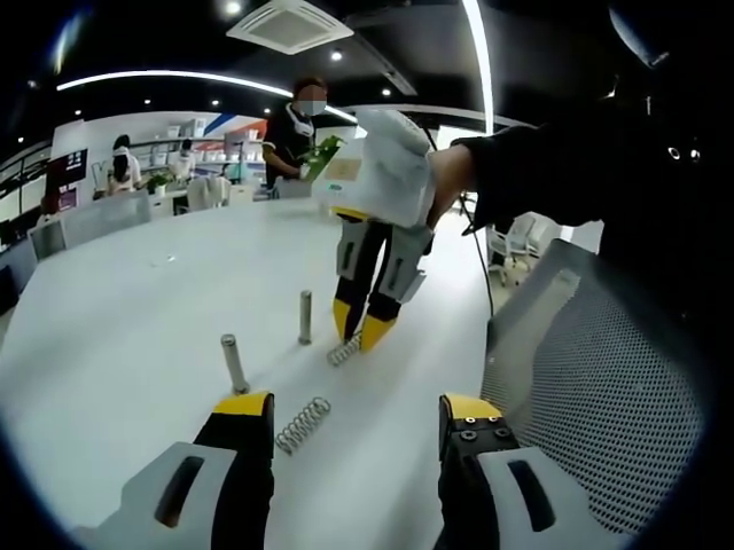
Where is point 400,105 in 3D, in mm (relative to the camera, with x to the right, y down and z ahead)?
(806, -3746, 4088)

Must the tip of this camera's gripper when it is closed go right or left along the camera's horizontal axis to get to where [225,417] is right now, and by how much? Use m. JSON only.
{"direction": "left", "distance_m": 0.058}

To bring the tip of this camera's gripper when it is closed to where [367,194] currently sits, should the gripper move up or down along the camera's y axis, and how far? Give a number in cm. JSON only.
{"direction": "up", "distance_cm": 10.9}

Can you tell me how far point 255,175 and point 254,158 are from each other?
20.11 inches

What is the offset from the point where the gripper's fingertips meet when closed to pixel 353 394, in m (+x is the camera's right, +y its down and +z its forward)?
(-0.011, 0.037, 0.079)

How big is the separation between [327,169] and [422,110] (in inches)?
213.63

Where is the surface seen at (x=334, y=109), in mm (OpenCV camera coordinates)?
(-652, -4016, 4538)

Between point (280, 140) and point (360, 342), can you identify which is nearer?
point (360, 342)

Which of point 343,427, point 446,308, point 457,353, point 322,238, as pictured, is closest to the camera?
point 343,427

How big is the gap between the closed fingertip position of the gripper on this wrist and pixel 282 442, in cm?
8.5

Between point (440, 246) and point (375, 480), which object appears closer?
point (375, 480)

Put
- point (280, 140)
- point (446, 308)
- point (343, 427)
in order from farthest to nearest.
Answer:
point (280, 140) → point (446, 308) → point (343, 427)

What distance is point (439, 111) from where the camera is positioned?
12.605 feet

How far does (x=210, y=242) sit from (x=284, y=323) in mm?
419

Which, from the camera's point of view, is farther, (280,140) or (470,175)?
(280,140)

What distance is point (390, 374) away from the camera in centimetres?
22.3

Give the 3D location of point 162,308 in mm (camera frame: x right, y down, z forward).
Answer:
(-279, 35, 252)

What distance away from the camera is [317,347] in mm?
245

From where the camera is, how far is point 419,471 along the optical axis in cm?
13.0

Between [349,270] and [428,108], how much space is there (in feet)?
17.274

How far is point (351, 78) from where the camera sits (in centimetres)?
332.0

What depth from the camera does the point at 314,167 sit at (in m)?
0.823

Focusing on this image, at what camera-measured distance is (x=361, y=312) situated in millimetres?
239

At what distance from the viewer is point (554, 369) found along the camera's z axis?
0.529ft

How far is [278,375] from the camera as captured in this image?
0.662ft

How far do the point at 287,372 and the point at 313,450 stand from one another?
0.083 m

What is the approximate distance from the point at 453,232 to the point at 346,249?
91.5 centimetres
